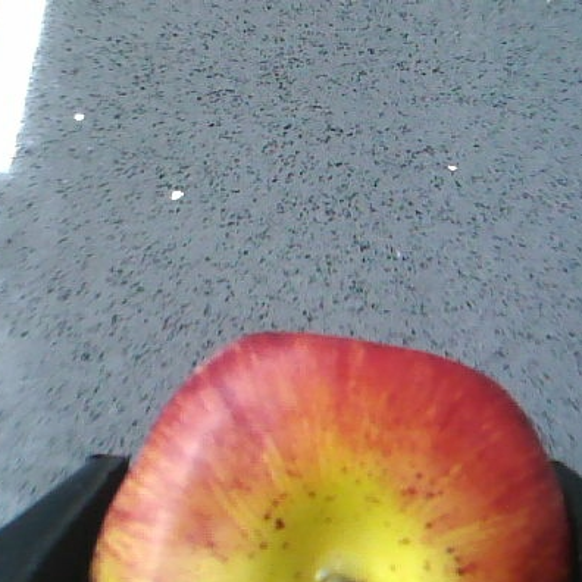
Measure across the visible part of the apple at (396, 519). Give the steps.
Real size ~ 6.4 cm
Opposite edges: (105, 519), (566, 519)
Apparent size = 566 - 105 = 461 px
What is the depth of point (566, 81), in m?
0.396
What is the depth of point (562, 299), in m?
0.334
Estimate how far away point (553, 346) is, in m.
0.322
